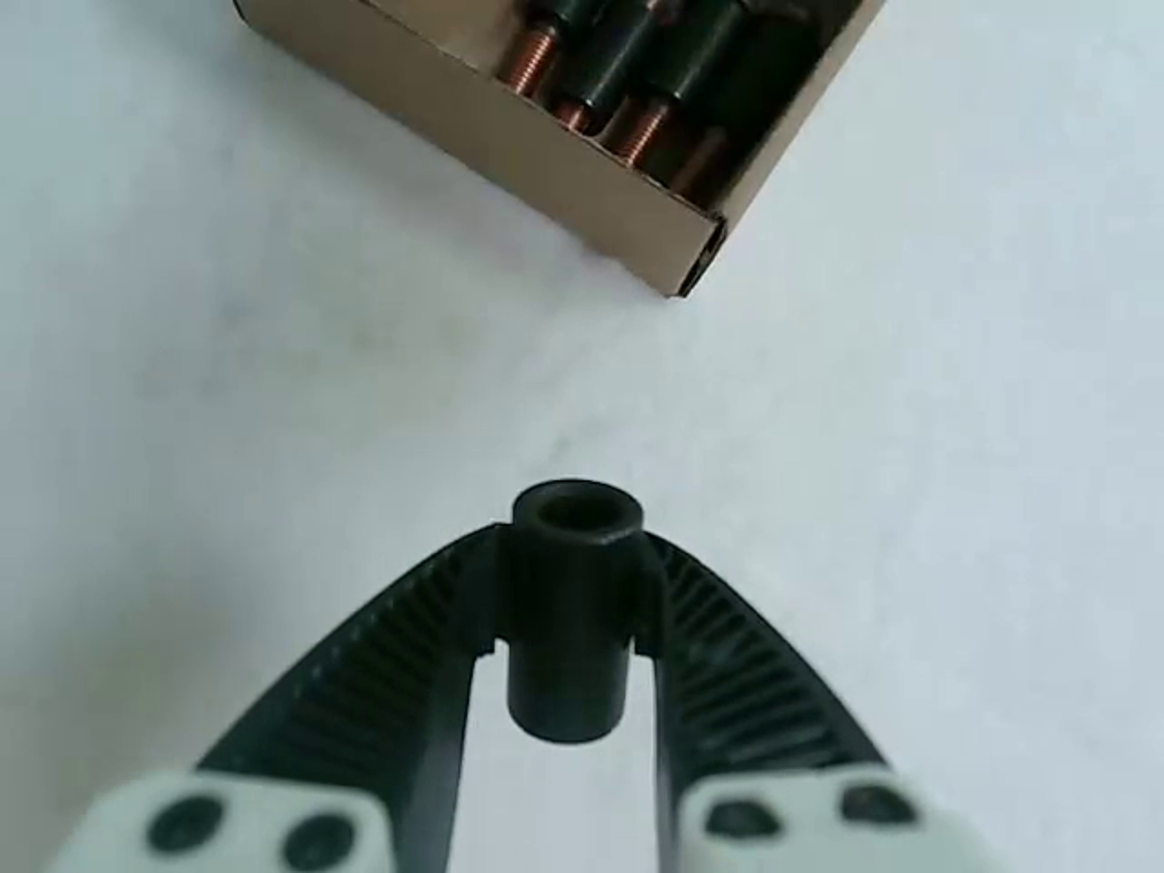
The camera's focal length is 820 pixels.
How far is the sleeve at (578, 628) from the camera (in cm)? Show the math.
Real span ≈ 4.4 cm
Edge pixels: (574, 743), (585, 480)
Span in the image = √((585 − 574)² + (743 − 480)²) = 263 px
Depth = focal length × real span / span in the image = 820 × 4.4 / 263 = 13.7 cm
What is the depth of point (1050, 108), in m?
0.250
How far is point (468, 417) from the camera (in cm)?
22.3
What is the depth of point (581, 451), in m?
0.224
